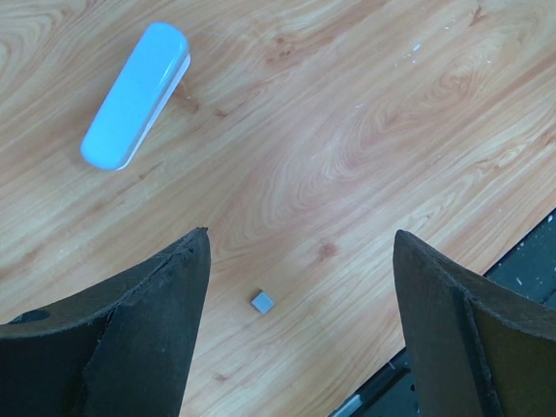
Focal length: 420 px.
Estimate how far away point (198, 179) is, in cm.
32.4
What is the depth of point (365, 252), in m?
0.363
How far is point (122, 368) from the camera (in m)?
0.076
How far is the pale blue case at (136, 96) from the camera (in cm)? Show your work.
Physical size ≈ 10.3 cm
Opposite edges: (94, 165), (178, 30)
Apparent size = sqrt((178 - 94)^2 + (165 - 30)^2) = 159 px
Depth = focal length * physical size / apparent size = 420 * 10.3 / 159 = 27.2 cm
